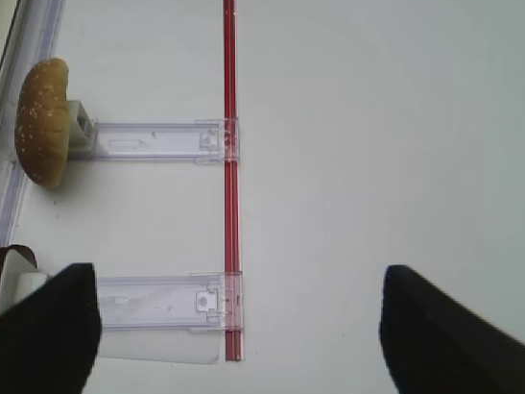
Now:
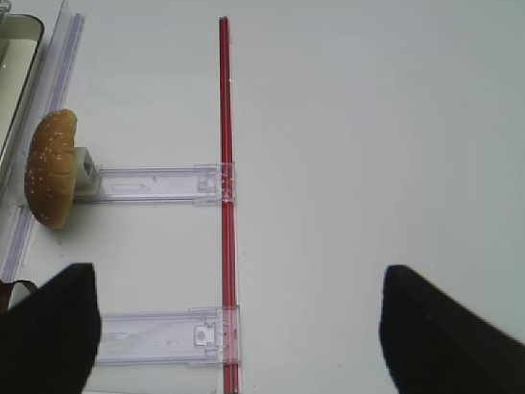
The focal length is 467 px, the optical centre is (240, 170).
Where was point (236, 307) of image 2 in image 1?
[239, 272]
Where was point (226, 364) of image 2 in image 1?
[228, 331]
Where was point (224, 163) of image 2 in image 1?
[227, 119]
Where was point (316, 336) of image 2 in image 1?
[320, 304]
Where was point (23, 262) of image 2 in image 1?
[17, 222]
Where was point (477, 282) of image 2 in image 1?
[489, 250]
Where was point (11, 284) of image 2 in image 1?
[5, 249]
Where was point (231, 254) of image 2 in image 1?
[235, 217]
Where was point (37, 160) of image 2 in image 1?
[27, 115]
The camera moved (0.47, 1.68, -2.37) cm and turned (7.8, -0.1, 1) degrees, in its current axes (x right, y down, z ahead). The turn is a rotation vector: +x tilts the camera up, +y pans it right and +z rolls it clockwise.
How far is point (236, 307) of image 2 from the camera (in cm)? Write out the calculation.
Match in image 1: (239, 272)
Lens distortion: small
Without the rotation = (239, 272) rotated by (-7.8, 0.1, -1) degrees = (242, 341)
Parallax in y = 341 - 307 = 34 px
Pixels from centre = 341 - 170 = 171 px
Depth = (focal length · move down - pixels from centre · move ahead) / parallax = (467 · 1.68 - 171 · (-2.37)) / 34 = (784.56 - (-405.27)) / 34 = 1189.83 / 34 = 35.0 cm
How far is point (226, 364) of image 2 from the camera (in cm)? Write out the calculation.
Match in image 1: (228, 331)
Lens distortion: small
Without the rotation = (228, 331) rotated by (-7.8, 0.1, -1) degrees = (232, 406)
Parallax in y = 406 - 364 = 42 px
Pixels from centre = 406 - 170 = 236 px
Depth = (focal length · move down - pixels from centre · move ahead) / parallax = (467 · 1.68 - 236 · (-2.37)) / 42 = (784.56 - (-559.32)) / 42 = 1343.88 / 42 = 32.0 cm
